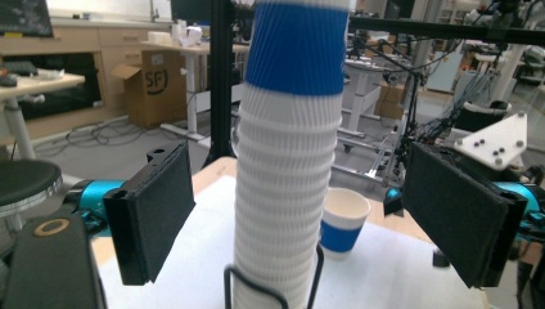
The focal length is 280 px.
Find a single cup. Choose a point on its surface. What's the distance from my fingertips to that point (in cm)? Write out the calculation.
Where the fingertips would meet: pixel (296, 172), depth ≈ 11.4 cm
Single cup: pixel (343, 219), depth ≈ 40.0 cm
Forward = object depth − fingertip depth = 40.0 − 11.4 = 28.6 cm
Right of the fingertips ≈ 9.2 cm
Down from the fingertips ≈ 8.6 cm
Total distance = √(forward² + right² + down²) = √(28.6² + 9.2² + 8.6²) = 31.2 cm
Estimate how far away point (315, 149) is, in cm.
19.0
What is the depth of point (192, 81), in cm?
212.0
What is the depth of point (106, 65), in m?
2.39
